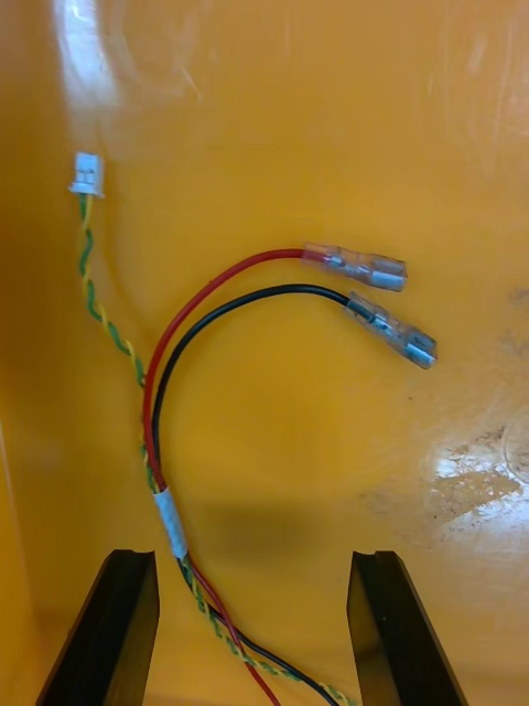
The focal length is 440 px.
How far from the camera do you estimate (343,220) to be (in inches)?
3.55

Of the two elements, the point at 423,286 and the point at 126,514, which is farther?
the point at 126,514

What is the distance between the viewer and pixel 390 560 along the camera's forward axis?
0.10 metres

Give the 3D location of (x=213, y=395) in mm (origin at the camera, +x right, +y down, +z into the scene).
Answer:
(-10, 11, 109)

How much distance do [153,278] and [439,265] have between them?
62 mm

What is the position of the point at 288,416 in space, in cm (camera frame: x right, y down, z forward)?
(0.8, 1.6, 10.9)

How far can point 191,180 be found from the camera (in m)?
0.09

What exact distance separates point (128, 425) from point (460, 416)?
0.275 ft

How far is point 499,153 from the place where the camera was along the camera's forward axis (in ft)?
0.27

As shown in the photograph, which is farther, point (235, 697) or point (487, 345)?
point (235, 697)

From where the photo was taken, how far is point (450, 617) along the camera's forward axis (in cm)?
13.3

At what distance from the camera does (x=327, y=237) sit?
0.301ft

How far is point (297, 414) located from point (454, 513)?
53 mm

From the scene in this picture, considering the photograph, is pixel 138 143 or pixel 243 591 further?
pixel 243 591

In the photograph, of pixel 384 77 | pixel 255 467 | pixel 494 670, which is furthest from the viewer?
pixel 494 670

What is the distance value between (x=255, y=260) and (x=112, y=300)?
0.03 meters

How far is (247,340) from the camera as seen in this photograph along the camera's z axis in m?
0.10

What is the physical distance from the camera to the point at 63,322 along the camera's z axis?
10.4 centimetres

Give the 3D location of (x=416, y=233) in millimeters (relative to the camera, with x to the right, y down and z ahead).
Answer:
(33, -25, 90)

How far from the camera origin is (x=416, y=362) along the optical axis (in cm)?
9.6

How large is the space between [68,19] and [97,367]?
0.07 m

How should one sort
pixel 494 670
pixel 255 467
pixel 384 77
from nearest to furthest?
pixel 384 77, pixel 255 467, pixel 494 670
